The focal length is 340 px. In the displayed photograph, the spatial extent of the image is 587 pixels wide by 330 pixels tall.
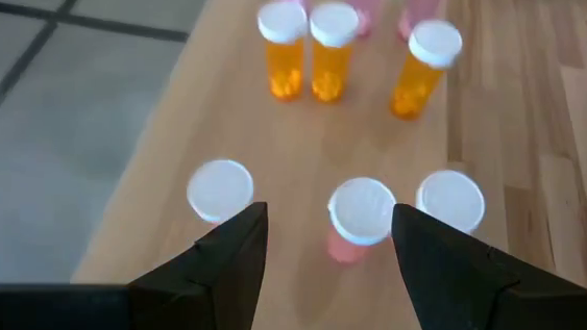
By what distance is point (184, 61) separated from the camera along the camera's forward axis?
0.247 metres

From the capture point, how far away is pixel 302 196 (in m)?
0.198

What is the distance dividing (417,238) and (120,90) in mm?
1609

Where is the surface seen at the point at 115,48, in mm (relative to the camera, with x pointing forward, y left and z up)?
(1563, 819, 537)

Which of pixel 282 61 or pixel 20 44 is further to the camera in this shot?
pixel 20 44

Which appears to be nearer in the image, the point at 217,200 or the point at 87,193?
the point at 217,200

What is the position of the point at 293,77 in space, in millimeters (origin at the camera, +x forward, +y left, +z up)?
(216, 0, 56)

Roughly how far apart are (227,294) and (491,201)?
14.22 inches

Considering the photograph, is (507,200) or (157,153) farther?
(507,200)

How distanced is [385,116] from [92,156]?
54.13 inches

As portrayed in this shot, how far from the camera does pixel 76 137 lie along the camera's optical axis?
1355 mm

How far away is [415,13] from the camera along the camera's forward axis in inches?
9.20

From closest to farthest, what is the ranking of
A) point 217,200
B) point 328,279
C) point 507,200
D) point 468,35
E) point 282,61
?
1. point 217,200
2. point 328,279
3. point 282,61
4. point 507,200
5. point 468,35

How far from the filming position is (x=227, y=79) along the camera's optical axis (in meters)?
0.237

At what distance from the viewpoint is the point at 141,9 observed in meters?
1.680

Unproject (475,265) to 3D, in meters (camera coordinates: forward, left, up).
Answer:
(0.065, -0.036, -0.020)

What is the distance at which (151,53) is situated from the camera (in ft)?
5.079

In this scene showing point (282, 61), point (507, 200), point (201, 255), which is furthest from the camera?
point (507, 200)

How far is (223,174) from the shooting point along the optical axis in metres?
0.139

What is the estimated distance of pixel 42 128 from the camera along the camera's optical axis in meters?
1.376

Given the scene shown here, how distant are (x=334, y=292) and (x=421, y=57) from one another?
130mm

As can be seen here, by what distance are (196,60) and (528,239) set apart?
0.352 m

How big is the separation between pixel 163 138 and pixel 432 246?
0.183 m
